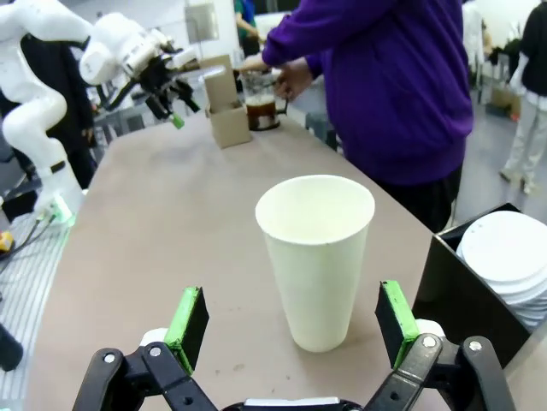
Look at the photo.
(1) Is point <506, 106> farther from the camera than point <76, 351>? Reply YES or NO.
Solution: YES
(2) Is point <302, 235> farther from the camera than point <265, 125>? Reply YES or NO.
Solution: NO
(3) Is point <348, 261> farther from the camera than point <249, 38>? Reply YES or NO.
Solution: NO
(4) Give me the depth of point <528, 93>. (Unit: m)
Solution: 1.598 m
